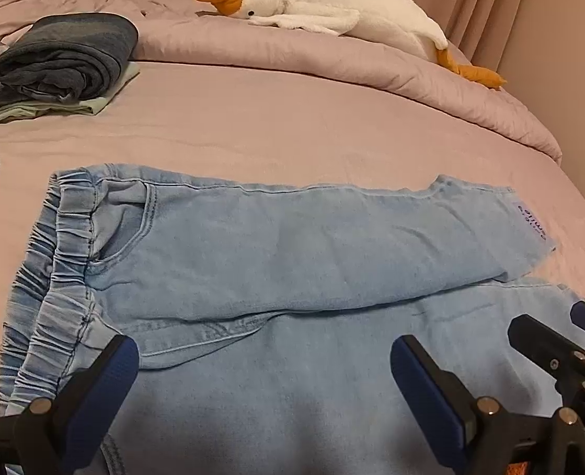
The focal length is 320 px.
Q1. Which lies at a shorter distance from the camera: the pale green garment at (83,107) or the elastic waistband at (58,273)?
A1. the elastic waistband

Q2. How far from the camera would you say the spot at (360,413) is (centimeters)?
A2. 19.2cm

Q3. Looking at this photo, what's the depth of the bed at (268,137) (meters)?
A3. 0.395m

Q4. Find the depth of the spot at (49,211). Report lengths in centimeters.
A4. 18.1cm

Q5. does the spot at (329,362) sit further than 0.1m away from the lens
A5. yes

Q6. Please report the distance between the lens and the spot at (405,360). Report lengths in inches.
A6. 3.9in

